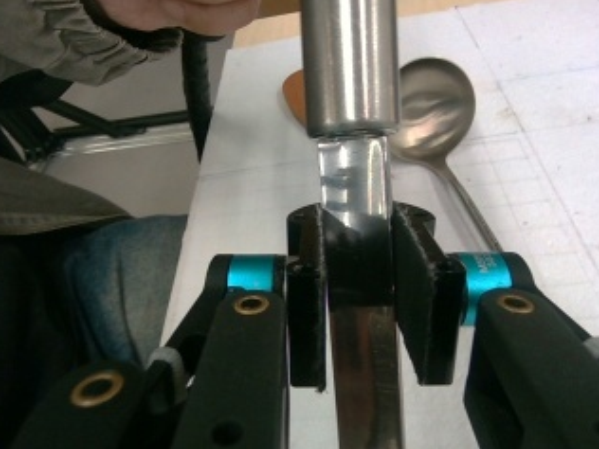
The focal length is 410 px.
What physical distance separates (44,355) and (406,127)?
0.296m

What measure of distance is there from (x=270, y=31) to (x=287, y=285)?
0.477m

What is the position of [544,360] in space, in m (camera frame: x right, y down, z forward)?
(0.033, 0.019, 0.054)

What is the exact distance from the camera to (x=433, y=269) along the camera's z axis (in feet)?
0.237

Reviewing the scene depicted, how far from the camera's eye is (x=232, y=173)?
32.3cm

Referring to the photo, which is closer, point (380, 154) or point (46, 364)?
point (380, 154)

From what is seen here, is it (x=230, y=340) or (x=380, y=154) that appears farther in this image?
(x=380, y=154)

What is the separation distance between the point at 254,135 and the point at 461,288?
29.6 cm

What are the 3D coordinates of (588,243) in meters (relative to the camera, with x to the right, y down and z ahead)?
(0.165, 0.011, 0.228)

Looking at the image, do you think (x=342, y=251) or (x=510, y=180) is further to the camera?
(x=510, y=180)

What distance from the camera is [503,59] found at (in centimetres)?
35.0

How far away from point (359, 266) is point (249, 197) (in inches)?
8.58

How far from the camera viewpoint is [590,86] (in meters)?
0.309

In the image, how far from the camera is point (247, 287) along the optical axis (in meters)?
0.079

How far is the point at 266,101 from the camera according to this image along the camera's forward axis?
1.232 feet

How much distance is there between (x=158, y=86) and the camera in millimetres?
1706

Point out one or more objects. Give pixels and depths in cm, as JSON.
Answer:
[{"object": "round tubular handle", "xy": [349, 61], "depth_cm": 8.6}]

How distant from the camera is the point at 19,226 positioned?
36.2 centimetres
